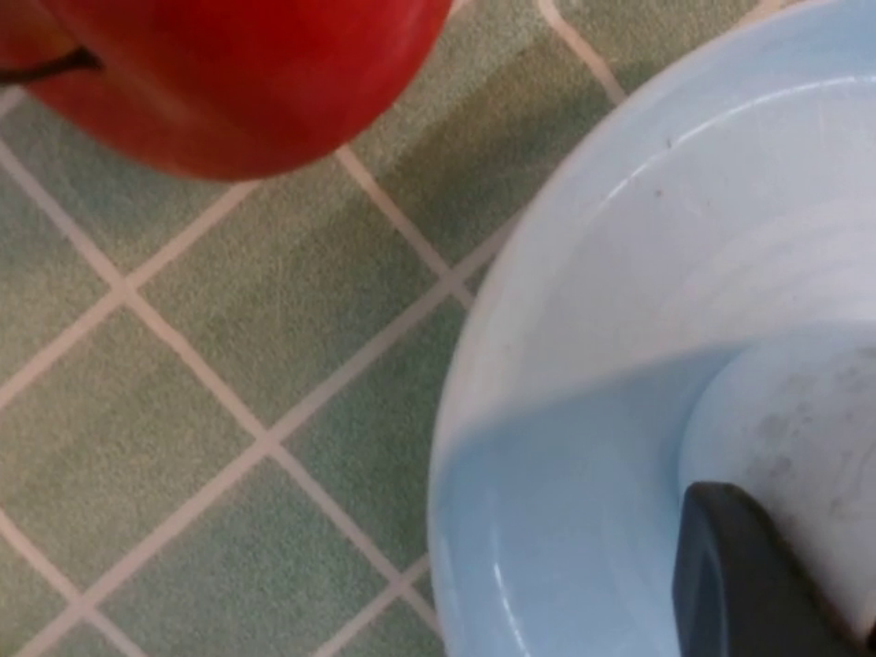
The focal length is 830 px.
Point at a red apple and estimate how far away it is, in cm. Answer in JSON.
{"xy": [219, 77], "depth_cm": 10.7}
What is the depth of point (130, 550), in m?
0.16
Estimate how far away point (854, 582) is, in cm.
9.3
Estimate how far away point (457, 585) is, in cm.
16.0
